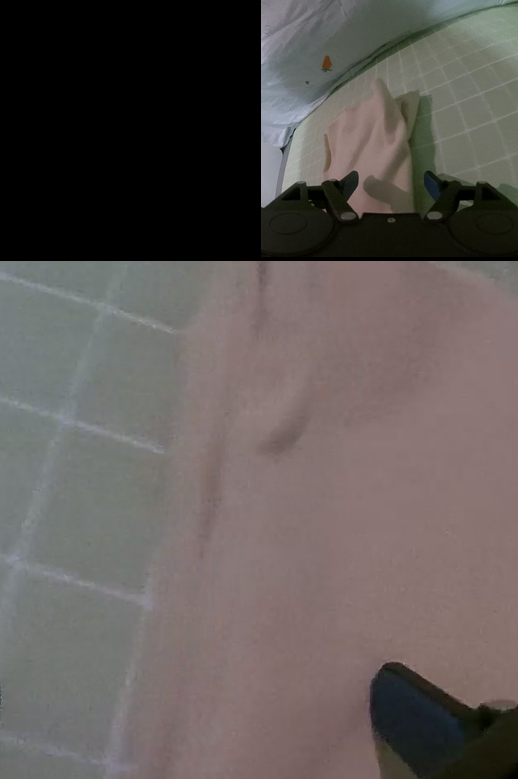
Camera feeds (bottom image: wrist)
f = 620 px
pixel (195,269) depth (inches)	9.9
pixel (195,560) depth (inches)	7.9
farther one between pixel (3,649) and pixel (92,367)	pixel (92,367)
pixel (96,651) range from camera (inches)	7.2
camera depth of pixel (136,686) (inches)	7.2
line length pixel (99,668) to pixel (136,686) (inches)	0.5
